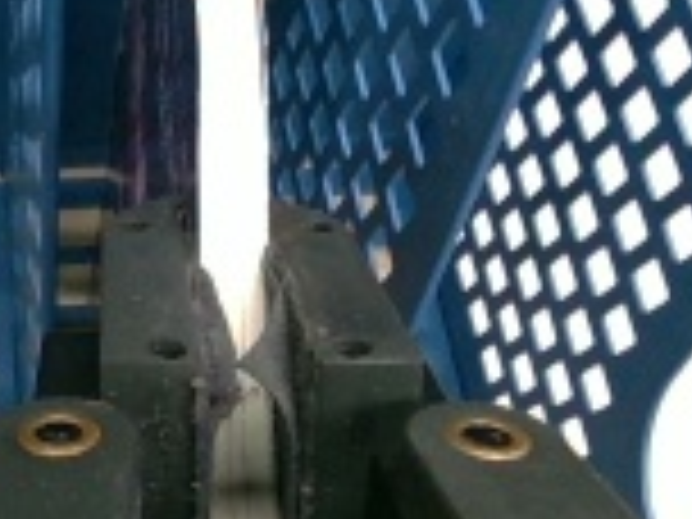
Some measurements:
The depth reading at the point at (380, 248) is 25 cm.
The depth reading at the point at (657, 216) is 28 cm.
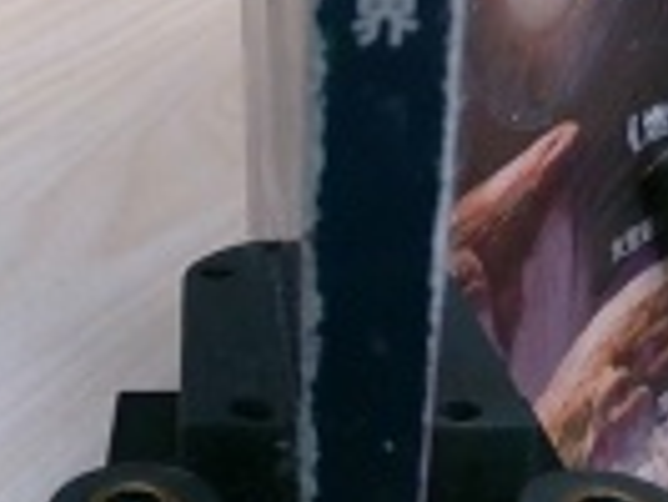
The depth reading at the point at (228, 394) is 9 cm.
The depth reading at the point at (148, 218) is 30 cm.
